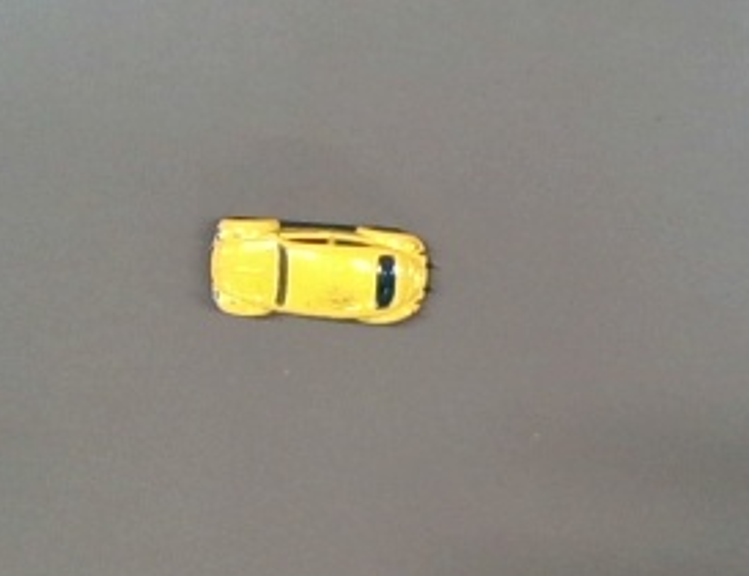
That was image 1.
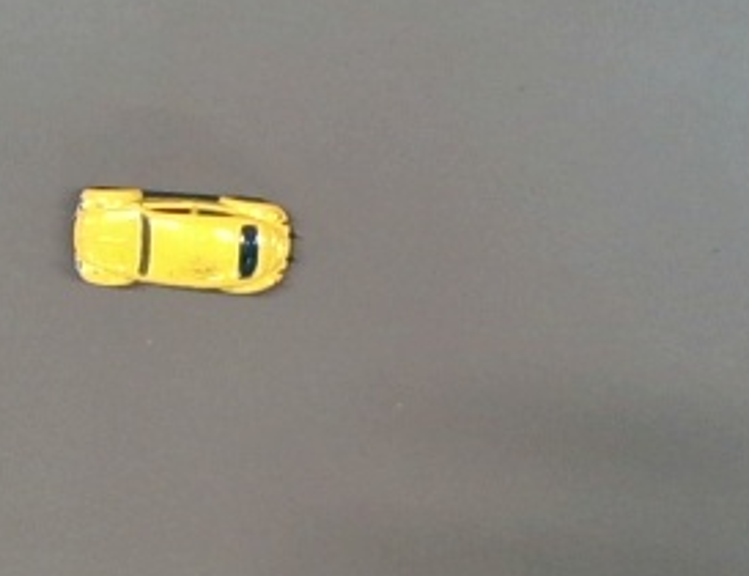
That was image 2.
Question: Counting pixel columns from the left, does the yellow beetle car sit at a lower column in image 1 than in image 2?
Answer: no

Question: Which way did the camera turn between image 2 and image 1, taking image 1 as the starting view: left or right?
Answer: right

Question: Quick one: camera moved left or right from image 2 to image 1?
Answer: left

